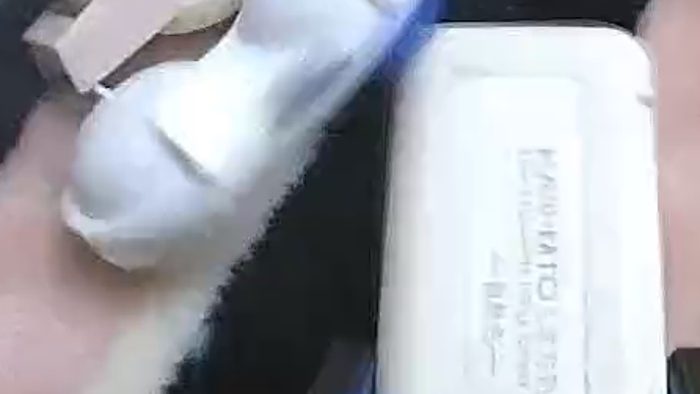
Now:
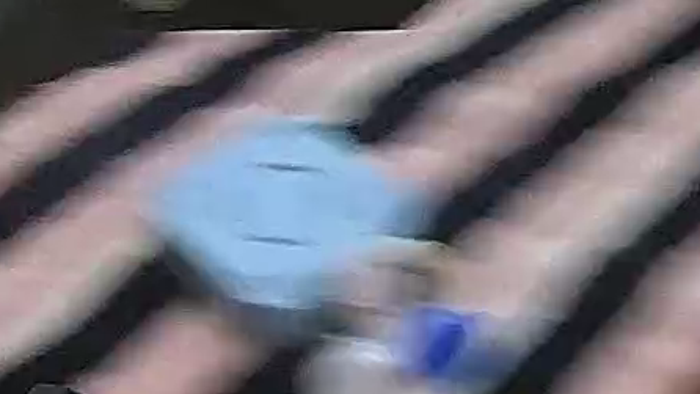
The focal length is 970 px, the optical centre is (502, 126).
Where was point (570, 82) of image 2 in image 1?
out of view
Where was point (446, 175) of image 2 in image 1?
out of view
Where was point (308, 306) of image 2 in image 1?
out of view
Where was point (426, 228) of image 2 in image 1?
out of view
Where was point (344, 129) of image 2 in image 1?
out of view
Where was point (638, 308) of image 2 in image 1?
out of view
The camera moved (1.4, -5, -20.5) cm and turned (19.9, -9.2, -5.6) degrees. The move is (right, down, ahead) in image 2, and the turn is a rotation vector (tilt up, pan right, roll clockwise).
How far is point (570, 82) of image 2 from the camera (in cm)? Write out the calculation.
In image 1: out of view, so can't triangulate
Depth by eye ≈ 47.1 cm
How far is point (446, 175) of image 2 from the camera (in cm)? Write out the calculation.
In image 1: out of view, so can't triangulate
Depth by eye ≈ 41.8 cm
